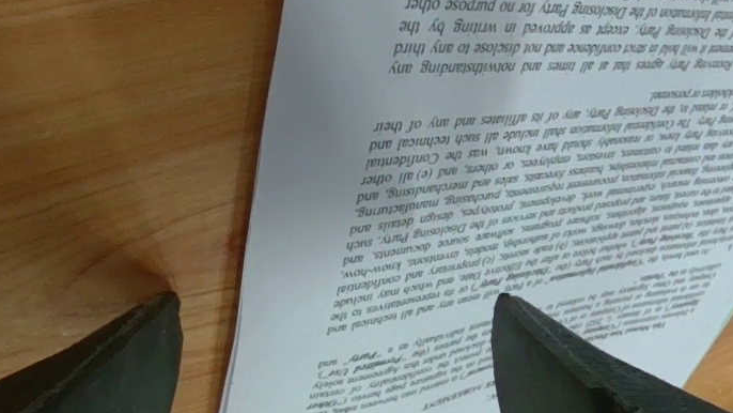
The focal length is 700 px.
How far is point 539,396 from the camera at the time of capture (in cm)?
11.5

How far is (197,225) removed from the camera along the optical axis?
13.8 centimetres

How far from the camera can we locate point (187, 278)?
14.5 centimetres

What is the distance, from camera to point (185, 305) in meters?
0.15

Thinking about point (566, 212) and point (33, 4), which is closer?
point (33, 4)

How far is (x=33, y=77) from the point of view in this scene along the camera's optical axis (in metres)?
0.11

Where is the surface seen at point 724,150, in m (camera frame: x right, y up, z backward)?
(0.106, 0.017, -0.210)

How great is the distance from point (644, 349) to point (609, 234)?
0.284 feet

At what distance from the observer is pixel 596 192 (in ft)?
0.63

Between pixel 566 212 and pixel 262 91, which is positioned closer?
pixel 262 91

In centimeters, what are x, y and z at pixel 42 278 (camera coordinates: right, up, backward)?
(-6.2, -1.4, -12.9)

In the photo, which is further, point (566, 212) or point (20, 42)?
point (566, 212)

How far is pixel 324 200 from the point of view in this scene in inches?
5.89

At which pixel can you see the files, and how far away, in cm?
(545, 74), 15.6 cm

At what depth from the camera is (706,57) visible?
0.587 ft

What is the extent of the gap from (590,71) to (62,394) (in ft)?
0.43

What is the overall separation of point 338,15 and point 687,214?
0.489 feet

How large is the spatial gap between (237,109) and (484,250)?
0.09 metres
